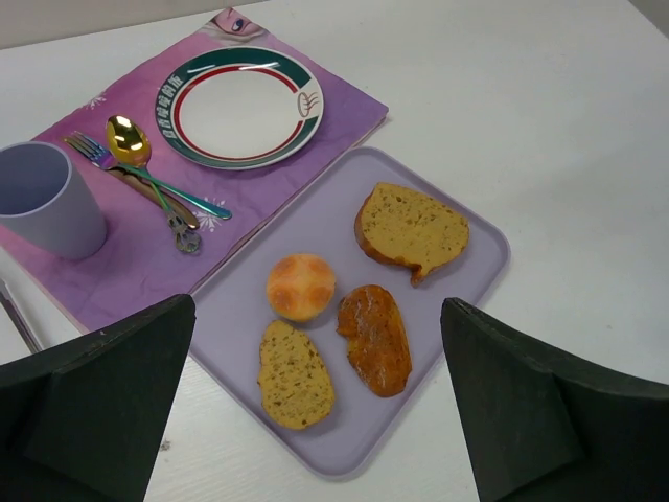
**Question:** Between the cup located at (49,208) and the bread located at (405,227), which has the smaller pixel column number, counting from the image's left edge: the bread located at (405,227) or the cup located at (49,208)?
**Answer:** The cup

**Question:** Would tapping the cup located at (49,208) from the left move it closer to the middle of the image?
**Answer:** Yes

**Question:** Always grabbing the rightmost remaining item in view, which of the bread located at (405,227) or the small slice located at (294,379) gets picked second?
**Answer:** The small slice

